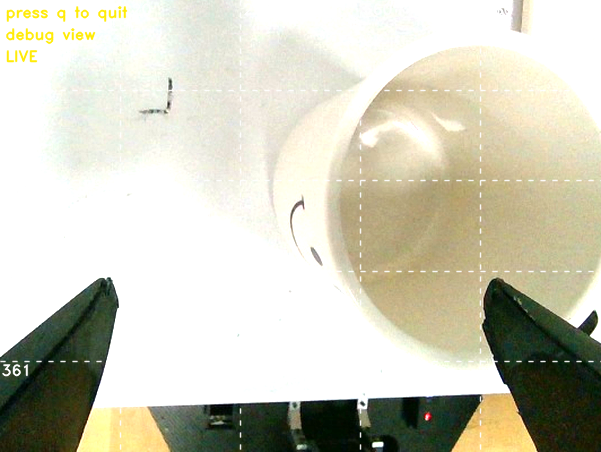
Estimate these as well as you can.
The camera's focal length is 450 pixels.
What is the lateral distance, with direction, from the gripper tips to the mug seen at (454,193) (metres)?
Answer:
0.08 metres to the right
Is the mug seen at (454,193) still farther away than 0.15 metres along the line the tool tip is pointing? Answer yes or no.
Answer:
no
